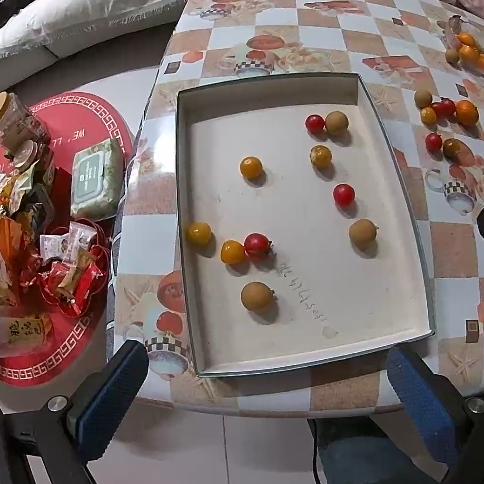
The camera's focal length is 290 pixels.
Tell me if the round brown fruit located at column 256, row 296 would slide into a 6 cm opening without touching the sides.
yep
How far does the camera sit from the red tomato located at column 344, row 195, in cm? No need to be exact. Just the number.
26
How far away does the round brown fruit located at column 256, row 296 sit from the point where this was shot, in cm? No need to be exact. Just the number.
23
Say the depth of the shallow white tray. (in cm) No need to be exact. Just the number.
25
